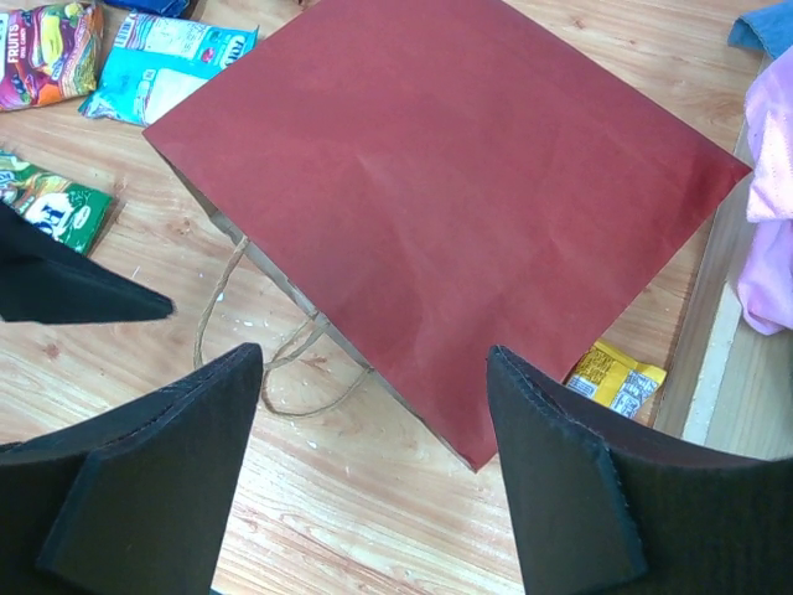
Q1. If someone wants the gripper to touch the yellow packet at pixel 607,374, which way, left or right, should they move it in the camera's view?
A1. Right

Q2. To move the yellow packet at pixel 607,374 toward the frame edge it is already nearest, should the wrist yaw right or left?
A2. Left

